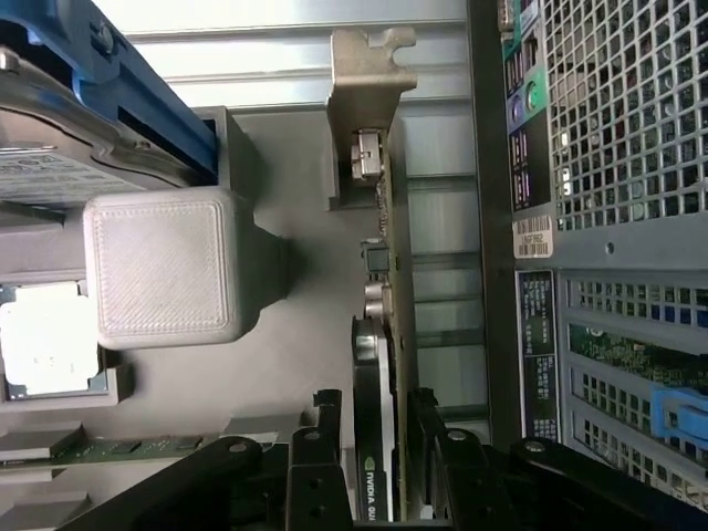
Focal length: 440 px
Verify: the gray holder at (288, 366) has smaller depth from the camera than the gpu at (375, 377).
no
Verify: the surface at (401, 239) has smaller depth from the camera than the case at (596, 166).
no
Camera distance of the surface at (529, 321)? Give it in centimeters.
The surface at (529, 321) sits about 20.8 cm away.
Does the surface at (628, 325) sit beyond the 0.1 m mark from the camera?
yes
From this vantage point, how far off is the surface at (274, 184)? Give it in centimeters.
Somewhere near 21.8 cm.
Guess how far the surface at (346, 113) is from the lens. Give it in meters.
About 0.117 m.
